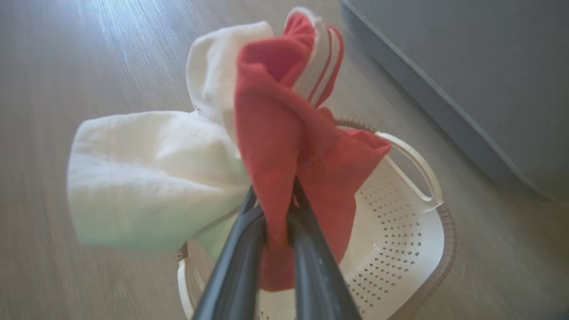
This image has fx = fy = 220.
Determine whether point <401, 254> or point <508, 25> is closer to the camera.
Point <508, 25>.
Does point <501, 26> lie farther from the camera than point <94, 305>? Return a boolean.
False
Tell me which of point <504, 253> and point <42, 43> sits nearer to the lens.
Point <504, 253>.
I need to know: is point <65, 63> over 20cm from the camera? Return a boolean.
True
